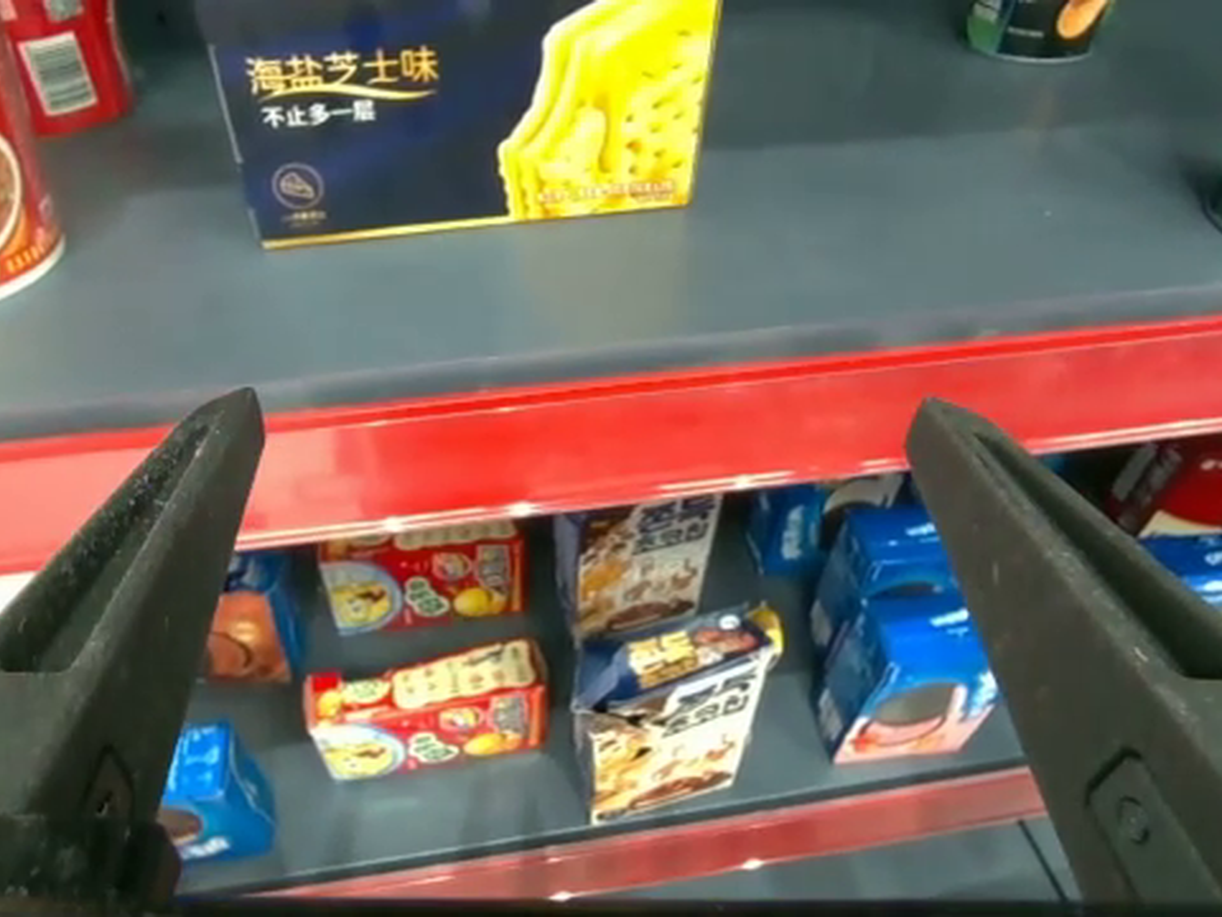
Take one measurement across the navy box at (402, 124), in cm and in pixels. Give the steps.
Actual size ≈ 15.2 cm
Edge pixels: (227, 124), (703, 124)
Apparent size = 703 - 227 = 476 px
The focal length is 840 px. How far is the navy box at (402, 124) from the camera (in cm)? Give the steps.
Distance from the camera = focal length × actual size / apparent size = 840 × 15.2 / 476 = 26.8 cm
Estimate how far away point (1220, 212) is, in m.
0.286
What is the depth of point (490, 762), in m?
0.559
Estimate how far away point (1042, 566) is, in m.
0.093
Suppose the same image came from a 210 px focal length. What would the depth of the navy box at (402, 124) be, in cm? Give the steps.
Distance from the camera = focal length × actual size / apparent size = 210 × 15.2 / 476 = 6.7 cm
